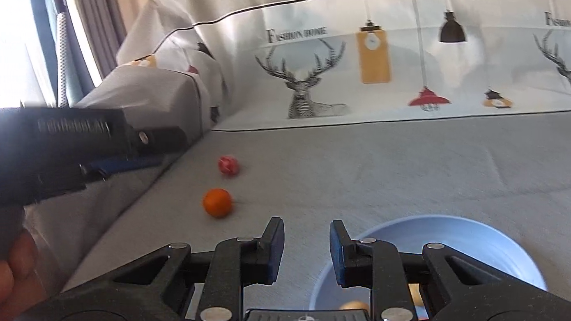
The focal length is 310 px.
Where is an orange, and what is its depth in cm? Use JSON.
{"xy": [217, 202], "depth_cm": 37.6}
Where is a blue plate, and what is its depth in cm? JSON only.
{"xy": [475, 239], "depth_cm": 25.6}
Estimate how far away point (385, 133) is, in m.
0.49
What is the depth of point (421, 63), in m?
0.56
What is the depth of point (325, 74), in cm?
62.6
